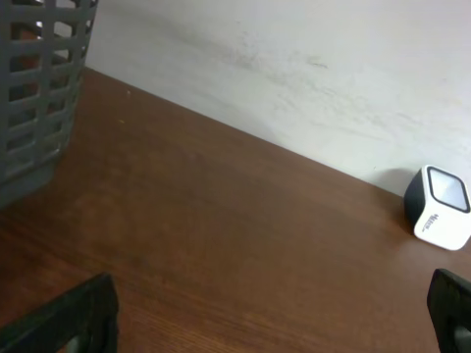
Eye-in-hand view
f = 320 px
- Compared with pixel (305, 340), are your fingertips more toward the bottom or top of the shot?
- top
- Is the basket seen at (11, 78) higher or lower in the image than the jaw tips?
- higher
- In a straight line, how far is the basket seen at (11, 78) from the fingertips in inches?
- ~9.8 inches
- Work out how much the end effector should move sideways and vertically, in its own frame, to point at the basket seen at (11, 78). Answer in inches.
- left: 7.3 inches; up: 1.4 inches
